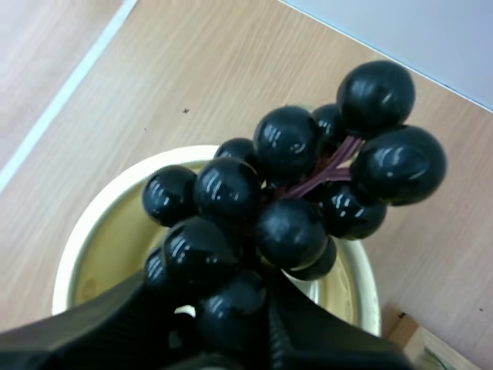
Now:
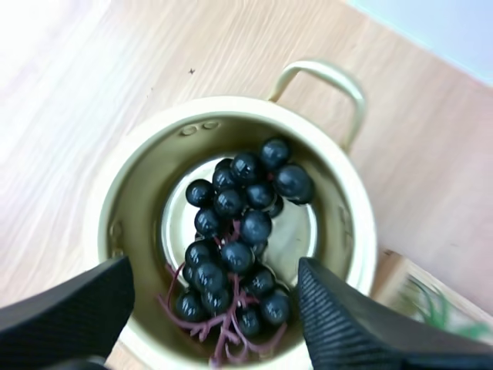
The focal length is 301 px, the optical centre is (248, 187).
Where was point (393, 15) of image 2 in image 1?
[400, 50]
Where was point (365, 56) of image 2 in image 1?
hidden
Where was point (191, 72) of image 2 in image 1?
[185, 111]
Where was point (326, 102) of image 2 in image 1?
hidden
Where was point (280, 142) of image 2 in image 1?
moved
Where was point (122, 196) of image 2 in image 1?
[95, 252]
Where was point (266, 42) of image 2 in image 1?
[263, 80]
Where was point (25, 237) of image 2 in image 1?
[9, 282]
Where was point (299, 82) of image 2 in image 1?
hidden
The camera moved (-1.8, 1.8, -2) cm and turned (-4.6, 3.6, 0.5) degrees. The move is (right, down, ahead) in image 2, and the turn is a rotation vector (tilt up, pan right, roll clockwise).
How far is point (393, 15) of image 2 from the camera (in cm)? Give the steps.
In image 1: (400, 50)
Lens distortion: small
Corrected for the turn = (400, 50) rotated by (4.6, -3.6, -0.5) degrees = (381, 23)
Parallax in x = 381 − 393 = -12 px
Pixels from centre = 381 − 248 = 133 px
Depth = (focal length × move right − pixels from centre × move ahead) ÷ parallax = (301 × (-1.8) − 133 × (-2)) ÷ (-12) = (-541.8 − (-266)) ÷ (-12) = -275.8 ÷ (-12) = 23.0 cm
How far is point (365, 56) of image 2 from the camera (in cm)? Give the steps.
In image 1: hidden, so can't triangulate
Depth ≈ 23.9 cm
